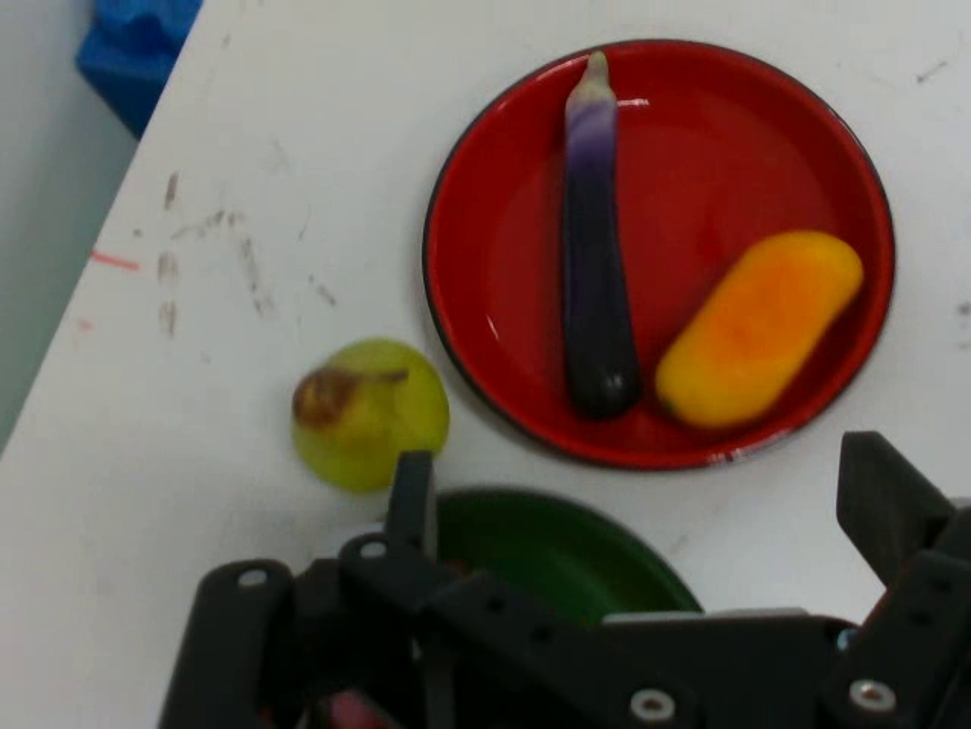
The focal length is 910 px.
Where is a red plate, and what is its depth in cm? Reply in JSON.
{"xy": [730, 91], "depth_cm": 51.9}
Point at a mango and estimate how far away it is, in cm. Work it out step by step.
Pixel: (757, 328)
Edges: (685, 423), (830, 236)
Size in the image = √((830 - 685)² + (423 - 236)²) = 237 px
Real size ≈ 11.8 cm
Distance from the camera = focal length · real size / size in the image = 910 · 11.8 / 237 = 45.3 cm
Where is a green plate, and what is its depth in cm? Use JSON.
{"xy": [562, 556], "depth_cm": 45.0}
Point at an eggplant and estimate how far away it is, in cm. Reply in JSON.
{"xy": [595, 260], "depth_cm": 46.6}
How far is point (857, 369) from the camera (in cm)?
44.2
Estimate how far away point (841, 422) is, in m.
0.47
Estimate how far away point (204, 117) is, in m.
0.58
